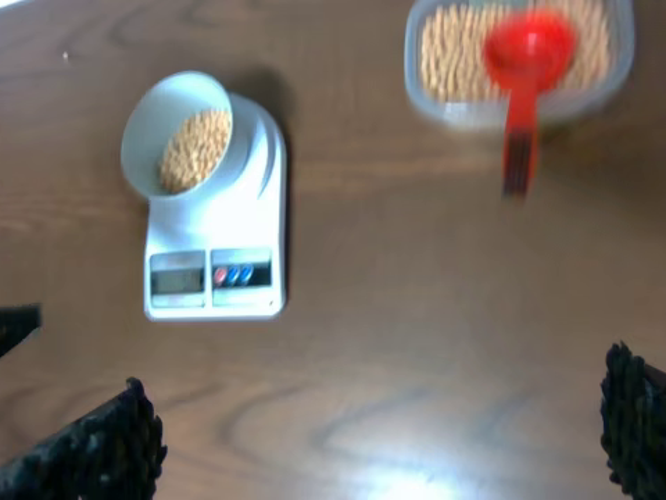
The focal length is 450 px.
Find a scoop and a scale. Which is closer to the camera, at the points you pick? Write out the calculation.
Scoop: pixel (532, 40), depth ≈ 34.0 cm
Scale: pixel (215, 236), depth ≈ 43.6 cm
Depths: 34.0 < 43.6
Closer to the camera: scoop
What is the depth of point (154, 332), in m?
0.47
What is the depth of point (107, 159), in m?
0.53
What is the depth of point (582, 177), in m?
0.37
